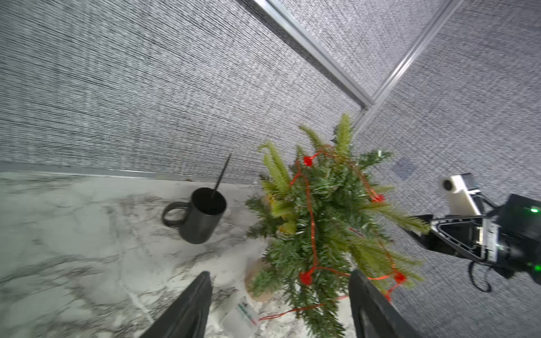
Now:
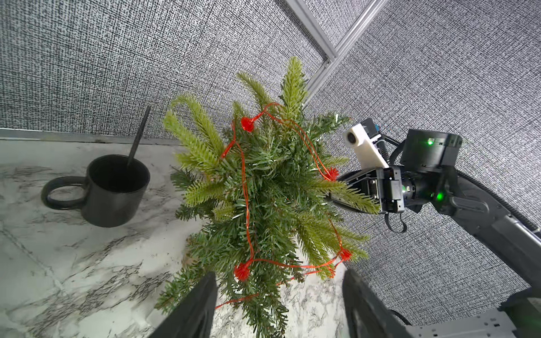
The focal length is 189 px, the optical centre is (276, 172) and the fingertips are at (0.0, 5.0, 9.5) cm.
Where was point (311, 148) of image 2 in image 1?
[360, 178]
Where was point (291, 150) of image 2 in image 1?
[343, 179]
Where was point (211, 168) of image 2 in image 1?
[284, 192]
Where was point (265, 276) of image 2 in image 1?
[324, 284]
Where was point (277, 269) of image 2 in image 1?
[336, 279]
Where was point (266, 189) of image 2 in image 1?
[324, 209]
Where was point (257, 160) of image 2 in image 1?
[318, 186]
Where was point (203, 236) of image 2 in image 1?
[279, 242]
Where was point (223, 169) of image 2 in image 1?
[293, 192]
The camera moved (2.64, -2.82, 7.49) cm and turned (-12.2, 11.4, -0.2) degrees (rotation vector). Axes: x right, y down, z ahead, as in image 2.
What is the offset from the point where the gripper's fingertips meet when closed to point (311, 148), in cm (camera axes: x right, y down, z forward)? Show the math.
In image 1: (360, 178)
Lens distortion: small, but non-square pixels can throw off triangulation
Depth ~ 24.1 cm
Right of the camera ~ 4.5 cm
Down from the camera ~ -2.8 cm
From the fingertips = (right, down, depth) - fingertips = (4.5, -2.8, 24.1) - (0.0, 5.0, 9.5) = (4.5, -7.8, 14.6) cm
Would closing now pinch that exact spot? no
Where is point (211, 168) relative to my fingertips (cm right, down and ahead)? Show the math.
In image 1: (284, 192)
Lens distortion: small
Without the rotation = (284, 192) rotated by (12.2, -11.4, 0.2) degrees = (246, 151)
Parallax in x = 246 - 211 = 35 px
Pixels from centre = 246 - 276 = -30 px
Depth = (focal length * move right - pixels from centre * move ahead) / parallax = (189 * 2.64 - (-30) * 7.49) / 35 = (498.96 - (-224.7)) / 35 = 723.66 / 35 = 20.7 cm
Right of the camera = (x - centre x) * depth / focal length = (211 - 276) * 20.7 / 189 = -7.1 cm
Down from the camera = (y - centre y) * depth / focal length = (168 - 172) * 20.7 / 189 = -0.4 cm
From the fingertips = (right, down, depth) - fingertips = (-7.1, -0.4, 20.7) - (0.0, 5.0, 9.5) = (-7.1, -5.4, 11.2) cm
Would closing now pinch that exact spot? no
